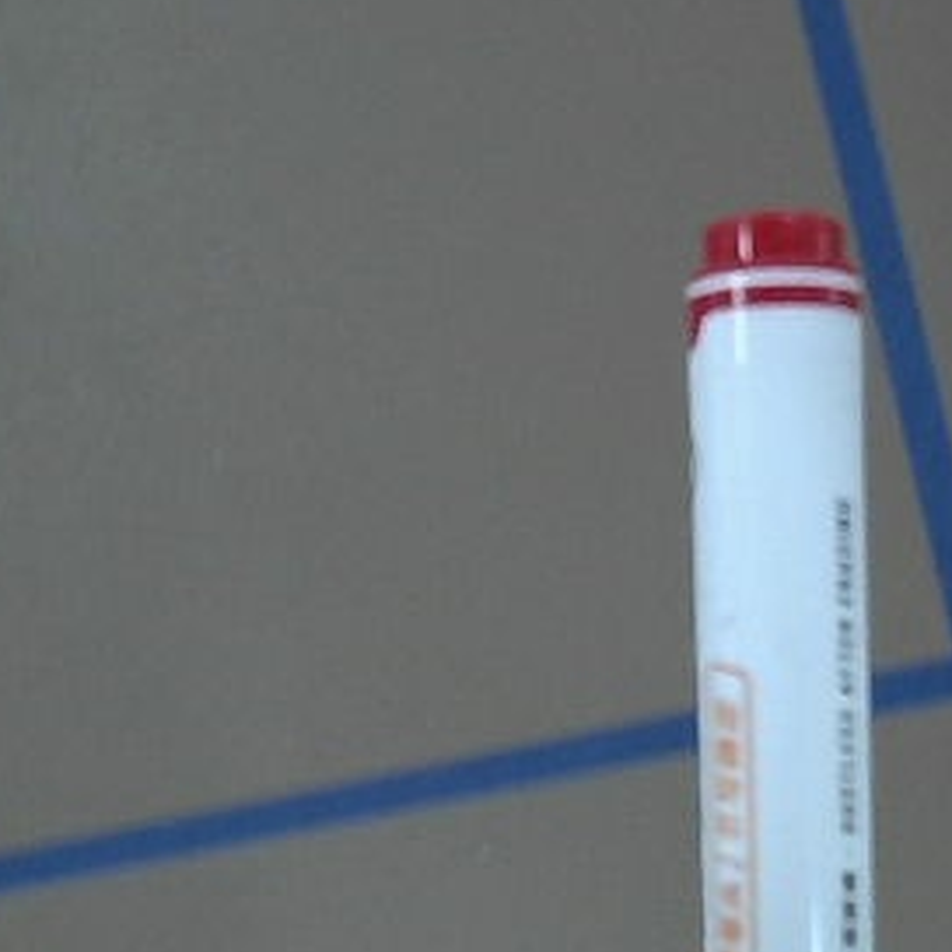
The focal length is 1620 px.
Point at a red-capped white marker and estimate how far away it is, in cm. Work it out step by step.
Pixel: (775, 355)
Opposite edges: (705, 835), (869, 831)
Size in the image = √((869 − 705)² + (835 − 831)²) = 164 px
Physical size ≈ 1.4 cm
Distance from the camera = focal length × physical size / size in the image = 1620 × 1.4 / 164 = 13.8 cm
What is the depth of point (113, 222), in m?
0.386
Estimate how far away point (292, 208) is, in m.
0.378
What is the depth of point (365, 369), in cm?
37.8
